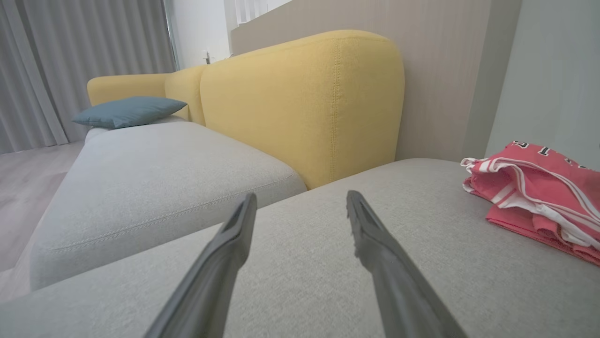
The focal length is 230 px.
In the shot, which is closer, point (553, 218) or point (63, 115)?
point (553, 218)

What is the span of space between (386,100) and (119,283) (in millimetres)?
650

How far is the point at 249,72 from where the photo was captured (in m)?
0.817

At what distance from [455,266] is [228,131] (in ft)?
3.424

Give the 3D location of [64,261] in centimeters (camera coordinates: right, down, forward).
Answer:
(-37.2, 13.0, 34.2)

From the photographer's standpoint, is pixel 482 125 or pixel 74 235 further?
pixel 482 125

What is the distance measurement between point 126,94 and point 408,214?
2.696 metres

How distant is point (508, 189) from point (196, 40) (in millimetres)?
2577

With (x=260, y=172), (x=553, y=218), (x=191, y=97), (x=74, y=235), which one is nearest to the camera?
(x=553, y=218)

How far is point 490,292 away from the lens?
0.633 feet

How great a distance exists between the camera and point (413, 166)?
0.533 metres

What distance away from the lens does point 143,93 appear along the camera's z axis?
7.198 ft

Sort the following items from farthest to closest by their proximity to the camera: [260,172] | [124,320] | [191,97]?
1. [191,97]
2. [260,172]
3. [124,320]

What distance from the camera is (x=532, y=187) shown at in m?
0.268

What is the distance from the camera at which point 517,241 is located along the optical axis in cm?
25.5

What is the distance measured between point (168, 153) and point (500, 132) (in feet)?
3.468

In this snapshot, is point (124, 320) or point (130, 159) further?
point (130, 159)

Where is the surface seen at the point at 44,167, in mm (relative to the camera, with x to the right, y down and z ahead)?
(-2106, -92, 1773)

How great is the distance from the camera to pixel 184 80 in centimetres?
152.5

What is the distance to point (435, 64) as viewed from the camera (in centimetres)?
61.2

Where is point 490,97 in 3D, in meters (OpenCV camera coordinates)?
(0.553, -0.236, 0.646)

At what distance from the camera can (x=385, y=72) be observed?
580 millimetres

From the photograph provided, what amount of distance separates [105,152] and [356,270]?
90.2 centimetres
